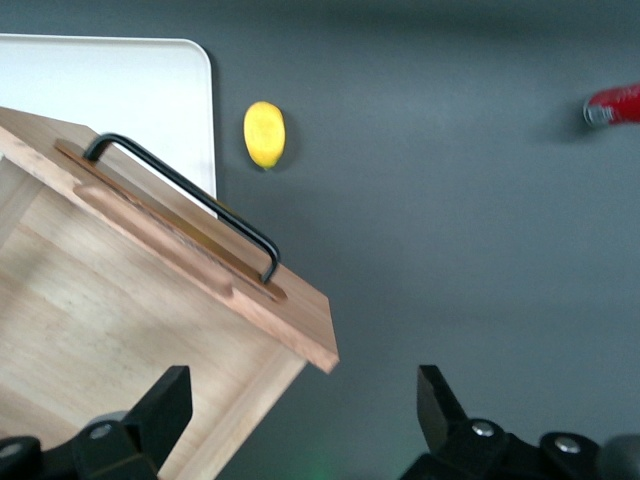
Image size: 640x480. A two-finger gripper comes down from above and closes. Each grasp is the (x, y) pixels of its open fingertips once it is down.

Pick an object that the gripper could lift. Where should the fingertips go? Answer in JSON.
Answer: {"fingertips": [[240, 136], [293, 136]]}

